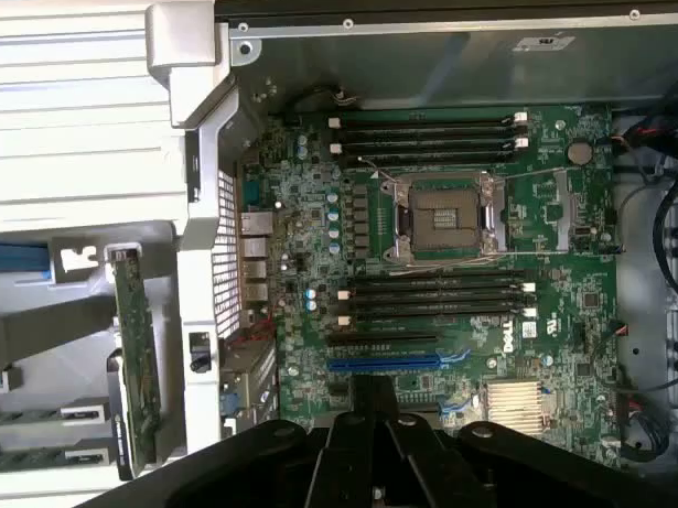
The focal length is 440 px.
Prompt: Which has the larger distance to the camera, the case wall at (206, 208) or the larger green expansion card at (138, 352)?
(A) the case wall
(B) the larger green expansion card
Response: (B) the larger green expansion card

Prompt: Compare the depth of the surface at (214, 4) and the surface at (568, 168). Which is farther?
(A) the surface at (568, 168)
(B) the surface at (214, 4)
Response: (A) the surface at (568, 168)

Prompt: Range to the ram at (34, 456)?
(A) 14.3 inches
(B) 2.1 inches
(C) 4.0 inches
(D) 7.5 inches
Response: (A) 14.3 inches

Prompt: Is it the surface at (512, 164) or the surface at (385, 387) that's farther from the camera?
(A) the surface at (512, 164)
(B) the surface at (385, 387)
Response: (A) the surface at (512, 164)

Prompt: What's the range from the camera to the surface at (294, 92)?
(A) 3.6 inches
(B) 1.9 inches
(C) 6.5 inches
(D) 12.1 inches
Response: (D) 12.1 inches

